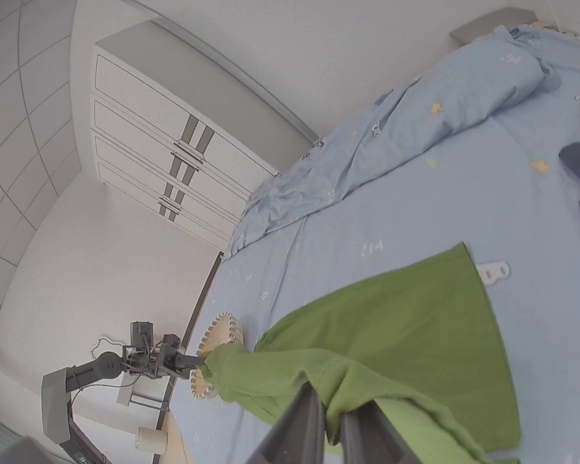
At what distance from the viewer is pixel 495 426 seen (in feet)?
0.334

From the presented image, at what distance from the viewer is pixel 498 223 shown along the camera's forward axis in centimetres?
23.1

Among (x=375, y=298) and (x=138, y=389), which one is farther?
(x=138, y=389)

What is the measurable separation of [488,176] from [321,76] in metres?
1.402

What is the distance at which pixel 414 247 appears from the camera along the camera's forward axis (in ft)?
1.107

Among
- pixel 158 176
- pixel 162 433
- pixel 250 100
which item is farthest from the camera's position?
pixel 162 433

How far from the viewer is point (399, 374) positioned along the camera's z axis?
21.9 cm

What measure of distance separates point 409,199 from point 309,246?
30.9 cm

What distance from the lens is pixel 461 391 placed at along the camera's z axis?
0.152 metres

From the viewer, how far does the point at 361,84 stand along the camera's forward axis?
4.160 ft

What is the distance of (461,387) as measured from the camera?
6.12 inches

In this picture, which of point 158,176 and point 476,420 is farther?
point 158,176

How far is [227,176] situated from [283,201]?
2.880 ft

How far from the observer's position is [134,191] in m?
2.135

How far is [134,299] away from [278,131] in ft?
8.923

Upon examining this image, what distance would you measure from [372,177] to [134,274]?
3.155 meters

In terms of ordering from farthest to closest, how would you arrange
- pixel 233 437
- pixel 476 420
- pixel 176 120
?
pixel 176 120
pixel 233 437
pixel 476 420

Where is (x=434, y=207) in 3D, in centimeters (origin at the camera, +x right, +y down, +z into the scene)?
(25.6, -5.1, 34.5)

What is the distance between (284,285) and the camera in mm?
618

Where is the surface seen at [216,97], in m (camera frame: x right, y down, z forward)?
(-0.486, -0.865, 1.324)

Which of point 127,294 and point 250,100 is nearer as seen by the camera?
point 250,100

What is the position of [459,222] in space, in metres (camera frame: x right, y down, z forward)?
(0.265, -0.024, 0.288)

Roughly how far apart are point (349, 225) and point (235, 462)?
2.140 ft
